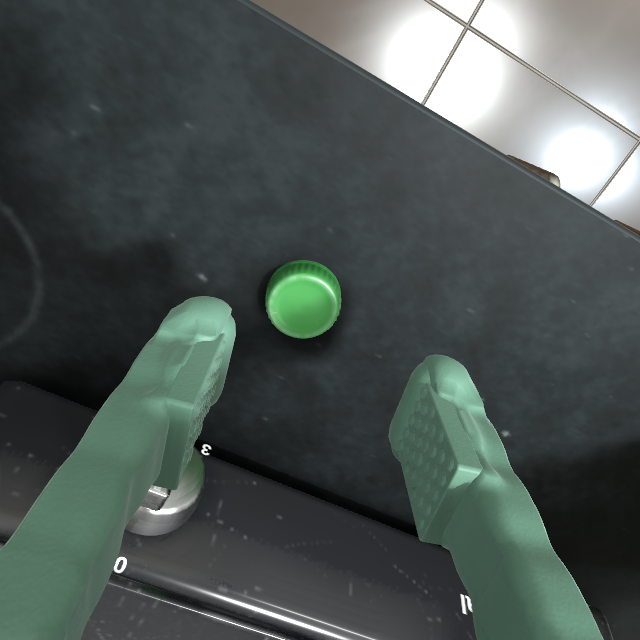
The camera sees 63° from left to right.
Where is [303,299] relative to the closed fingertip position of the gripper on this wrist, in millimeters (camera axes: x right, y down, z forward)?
(-5, -22, 44)

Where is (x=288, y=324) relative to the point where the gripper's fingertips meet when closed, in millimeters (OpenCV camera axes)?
(-10, -14, 48)

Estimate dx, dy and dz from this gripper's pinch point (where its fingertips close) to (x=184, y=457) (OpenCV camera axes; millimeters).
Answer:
(-26, 12, -34)

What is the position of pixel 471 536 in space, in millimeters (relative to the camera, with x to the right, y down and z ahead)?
(29, 41, 98)

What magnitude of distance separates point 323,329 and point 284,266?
26 millimetres

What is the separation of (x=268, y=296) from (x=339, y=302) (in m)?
0.025

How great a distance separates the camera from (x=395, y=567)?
21.0cm

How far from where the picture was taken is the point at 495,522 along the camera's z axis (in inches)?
3.66

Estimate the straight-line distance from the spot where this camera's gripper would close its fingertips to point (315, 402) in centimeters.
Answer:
7.7

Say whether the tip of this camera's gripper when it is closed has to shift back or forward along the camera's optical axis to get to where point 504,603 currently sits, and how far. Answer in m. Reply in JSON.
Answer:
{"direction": "back", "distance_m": 0.052}

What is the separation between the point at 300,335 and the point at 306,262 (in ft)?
0.085

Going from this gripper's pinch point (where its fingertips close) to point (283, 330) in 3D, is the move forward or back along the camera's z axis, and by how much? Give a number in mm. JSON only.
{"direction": "forward", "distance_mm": 48}

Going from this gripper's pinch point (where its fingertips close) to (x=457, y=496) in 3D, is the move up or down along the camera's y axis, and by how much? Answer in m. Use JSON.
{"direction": "down", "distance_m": 0.020}

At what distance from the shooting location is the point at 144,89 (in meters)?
0.159

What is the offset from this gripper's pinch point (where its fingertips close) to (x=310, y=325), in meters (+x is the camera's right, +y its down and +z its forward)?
(-0.002, -0.013, 0.048)

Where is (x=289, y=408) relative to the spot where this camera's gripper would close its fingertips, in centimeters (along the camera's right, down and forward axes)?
(-1.1, 2.1, 7.6)

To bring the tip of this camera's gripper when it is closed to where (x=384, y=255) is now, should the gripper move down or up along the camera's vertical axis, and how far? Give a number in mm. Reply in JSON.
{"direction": "up", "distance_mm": 38}

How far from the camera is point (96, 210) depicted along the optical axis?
0.575ft

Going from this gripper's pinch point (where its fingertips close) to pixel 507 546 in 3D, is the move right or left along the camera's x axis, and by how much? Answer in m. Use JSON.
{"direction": "right", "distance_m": 0.033}

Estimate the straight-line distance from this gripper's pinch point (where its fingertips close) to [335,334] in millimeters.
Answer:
63
